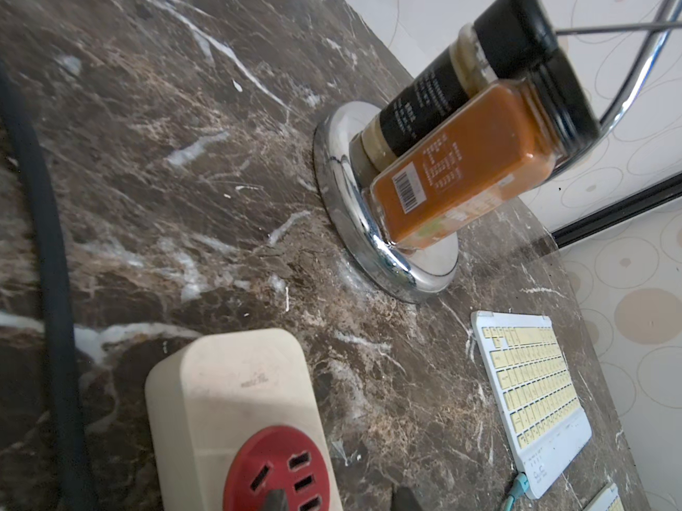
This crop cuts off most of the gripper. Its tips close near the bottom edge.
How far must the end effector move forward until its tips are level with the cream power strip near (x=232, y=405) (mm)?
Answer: Measured along the approach axis, the fingertips are short of the cream power strip near (x=232, y=405) by 19 millimeters.
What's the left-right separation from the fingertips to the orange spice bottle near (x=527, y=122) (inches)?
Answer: Compared with the fingertips, the orange spice bottle near (x=527, y=122) sits off to the side by 3.3 inches right.
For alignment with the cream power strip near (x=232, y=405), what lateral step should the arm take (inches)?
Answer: The lateral shift required before the jaws line up with the cream power strip near (x=232, y=405) is 1.2 inches left.
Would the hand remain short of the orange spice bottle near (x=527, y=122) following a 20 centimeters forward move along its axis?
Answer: Nope.
